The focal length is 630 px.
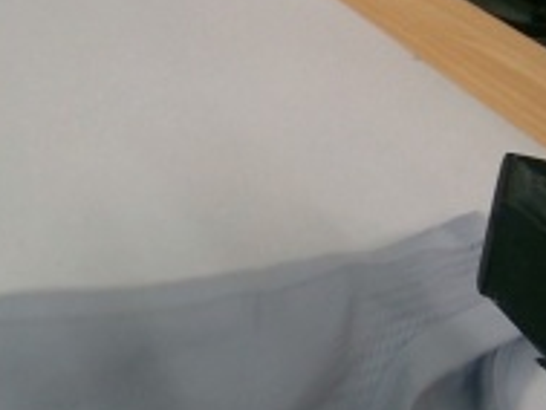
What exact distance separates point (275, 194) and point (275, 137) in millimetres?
36

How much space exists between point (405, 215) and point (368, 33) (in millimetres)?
133

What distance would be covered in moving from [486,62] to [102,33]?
22.7cm

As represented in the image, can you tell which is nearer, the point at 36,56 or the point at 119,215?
the point at 119,215

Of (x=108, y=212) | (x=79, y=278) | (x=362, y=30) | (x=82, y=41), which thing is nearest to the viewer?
(x=79, y=278)

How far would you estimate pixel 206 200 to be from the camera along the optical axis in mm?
274

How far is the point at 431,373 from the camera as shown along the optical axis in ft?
0.652

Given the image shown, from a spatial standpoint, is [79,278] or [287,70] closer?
[79,278]

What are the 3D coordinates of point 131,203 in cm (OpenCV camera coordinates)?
(-6.2, 0.0, 26.8)

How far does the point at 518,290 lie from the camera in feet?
0.306

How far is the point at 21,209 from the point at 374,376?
6.15 inches

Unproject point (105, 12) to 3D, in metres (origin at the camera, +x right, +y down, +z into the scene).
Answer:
(-0.099, -0.114, 0.355)

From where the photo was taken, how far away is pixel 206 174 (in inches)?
11.18

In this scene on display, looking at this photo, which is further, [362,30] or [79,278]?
[362,30]

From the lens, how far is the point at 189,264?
0.252 metres

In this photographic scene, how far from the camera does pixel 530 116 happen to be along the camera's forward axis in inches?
14.39

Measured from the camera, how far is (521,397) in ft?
0.775

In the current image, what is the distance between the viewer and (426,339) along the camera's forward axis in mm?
205

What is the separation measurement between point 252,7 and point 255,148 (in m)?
0.120

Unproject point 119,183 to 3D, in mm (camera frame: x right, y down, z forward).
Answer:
(-68, -9, 274)

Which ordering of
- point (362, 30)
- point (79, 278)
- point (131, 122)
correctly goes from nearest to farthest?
point (79, 278), point (131, 122), point (362, 30)

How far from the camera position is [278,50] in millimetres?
349

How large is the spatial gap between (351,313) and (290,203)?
8.6 centimetres
